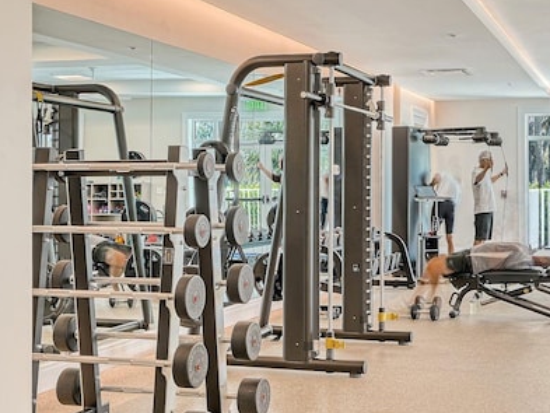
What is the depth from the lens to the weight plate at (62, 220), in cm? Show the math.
Edge pixels: (61, 204), (60, 242)
Physical span across the line of sight ≈ 16.4 cm
Span in the image = √((61 − 60)² + (242 − 204)²) = 38 px
Focal length ≈ 820 px
Depth = focal length × physical span / span in the image = 820 × 16.4 / 38 = 353.9 cm
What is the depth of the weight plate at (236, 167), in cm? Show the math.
Edge pixels: (233, 152), (236, 182)
Physical span across the line of sight ≈ 12.5 cm
Span in the image = √((236 − 233)² + (182 − 152)²) = 30 px
Depth = focal length × physical span / span in the image = 820 × 12.5 / 30 = 341.7 cm
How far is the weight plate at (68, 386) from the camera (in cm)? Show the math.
Edge pixels: (69, 367), (68, 405)
Physical span across the line of sight ≈ 16.2 cm
Span in the image = √((69 − 68)² + (405 − 367)²) = 38 px
Depth = focal length × physical span / span in the image = 820 × 16.2 / 38 = 349.6 cm
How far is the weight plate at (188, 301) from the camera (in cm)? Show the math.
Edge pixels: (190, 274), (190, 321)
Physical span across the line of sight ≈ 17.0 cm
Span in the image = 321 − 274 = 47 px
Depth = focal length × physical span / span in the image = 820 × 17.0 / 47 = 296.6 cm
